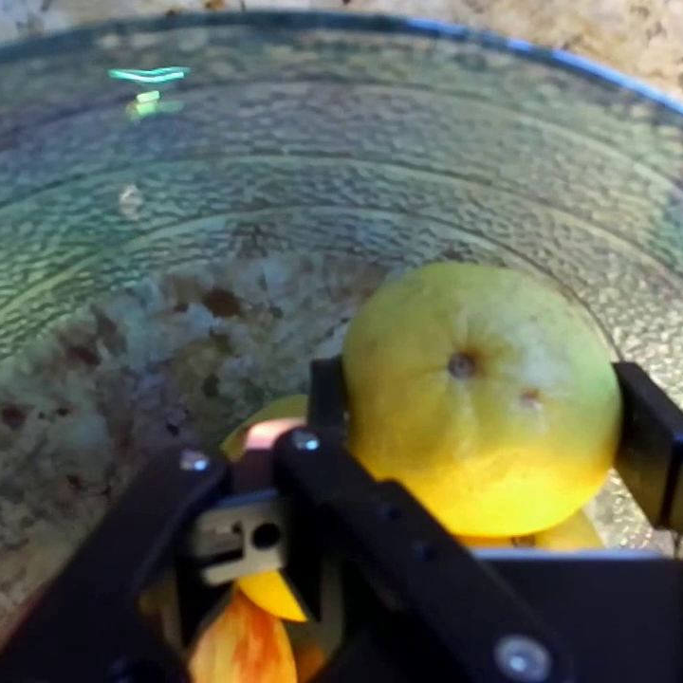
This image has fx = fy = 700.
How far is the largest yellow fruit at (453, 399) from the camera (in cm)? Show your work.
Real size: about 5.7 cm
Edge pixels: (349, 399), (619, 399)
Size in the image = 619 - 349 = 270 px
Depth = focal length * real size / size in the image = 700 * 5.7 / 270 = 14.8 cm
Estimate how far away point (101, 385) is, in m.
0.206
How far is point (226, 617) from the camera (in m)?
0.171
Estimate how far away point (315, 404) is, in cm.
14.0
